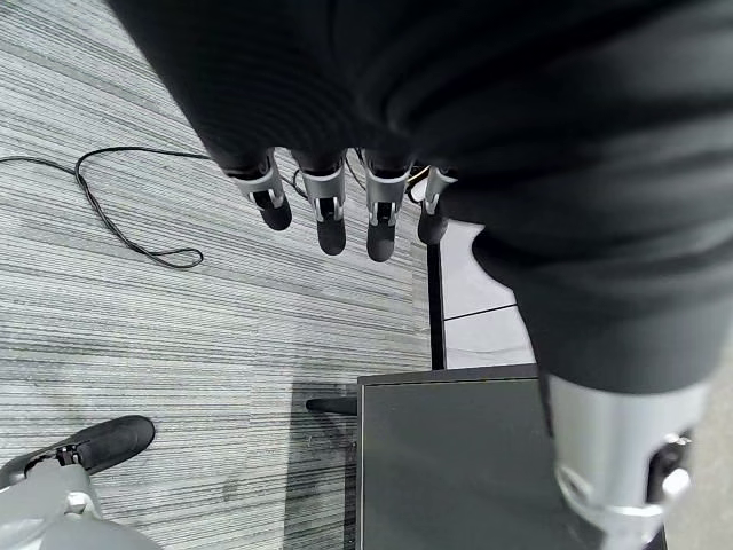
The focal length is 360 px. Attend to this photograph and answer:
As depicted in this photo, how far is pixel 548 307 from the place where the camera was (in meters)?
0.07

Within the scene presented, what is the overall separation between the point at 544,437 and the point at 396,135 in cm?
36.9

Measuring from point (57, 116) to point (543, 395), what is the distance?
80.0cm

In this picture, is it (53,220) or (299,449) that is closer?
(53,220)

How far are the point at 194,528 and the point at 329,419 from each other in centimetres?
30.4

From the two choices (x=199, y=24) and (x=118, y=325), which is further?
(x=118, y=325)

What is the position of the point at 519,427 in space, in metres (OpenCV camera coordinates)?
(0.152, 0.137, 0.374)

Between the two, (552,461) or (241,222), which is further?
(241,222)

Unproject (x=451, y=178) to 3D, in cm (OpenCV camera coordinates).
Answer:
(1.7, -2.5, 7.7)

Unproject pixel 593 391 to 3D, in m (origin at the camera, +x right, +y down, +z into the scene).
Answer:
(0.045, 0.019, 0.074)

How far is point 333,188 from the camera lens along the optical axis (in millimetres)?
143

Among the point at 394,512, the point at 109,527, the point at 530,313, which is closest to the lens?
the point at 530,313

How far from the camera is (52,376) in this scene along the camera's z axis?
20.56 inches

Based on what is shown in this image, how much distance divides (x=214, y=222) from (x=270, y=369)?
313 mm

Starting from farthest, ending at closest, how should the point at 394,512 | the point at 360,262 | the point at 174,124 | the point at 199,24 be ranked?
the point at 360,262
the point at 174,124
the point at 394,512
the point at 199,24

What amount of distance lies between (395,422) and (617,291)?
0.48 meters

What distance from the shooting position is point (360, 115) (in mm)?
71

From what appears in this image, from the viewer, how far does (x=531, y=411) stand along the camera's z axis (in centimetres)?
36.8

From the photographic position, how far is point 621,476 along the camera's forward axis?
0.263 feet

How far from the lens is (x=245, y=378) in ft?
2.29

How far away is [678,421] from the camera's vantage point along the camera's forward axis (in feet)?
0.23

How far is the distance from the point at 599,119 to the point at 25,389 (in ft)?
2.31

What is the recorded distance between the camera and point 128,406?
574 mm
